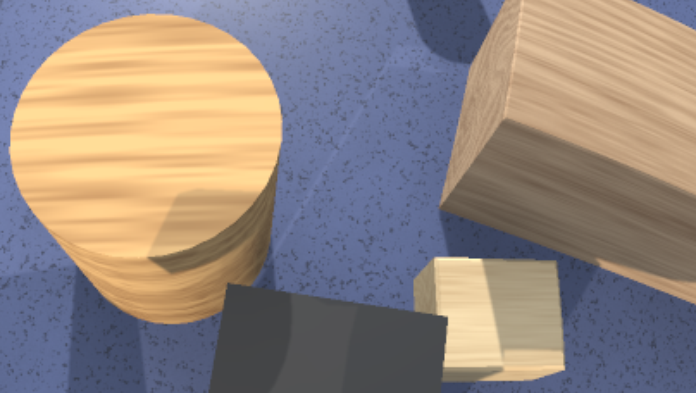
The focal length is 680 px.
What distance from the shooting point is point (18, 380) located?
0.17 m

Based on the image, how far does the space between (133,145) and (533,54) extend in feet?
0.32

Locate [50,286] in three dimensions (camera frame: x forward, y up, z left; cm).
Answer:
(18.3, -2.6, 8.6)

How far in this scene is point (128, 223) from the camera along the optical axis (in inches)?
4.98

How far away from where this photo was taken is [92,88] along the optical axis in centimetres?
13.6

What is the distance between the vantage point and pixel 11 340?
17.5 cm

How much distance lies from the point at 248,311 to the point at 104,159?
0.04 metres

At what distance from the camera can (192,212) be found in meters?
0.13

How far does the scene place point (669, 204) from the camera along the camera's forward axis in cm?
16.4

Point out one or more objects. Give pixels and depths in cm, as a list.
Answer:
- cylinder [154,162]: 13.2 cm
- block [495,316]: 17.3 cm

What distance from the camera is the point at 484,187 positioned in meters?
0.19

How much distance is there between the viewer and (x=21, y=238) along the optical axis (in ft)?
0.61

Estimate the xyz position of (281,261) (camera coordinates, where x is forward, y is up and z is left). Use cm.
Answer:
(19.6, -1.9, 1.9)
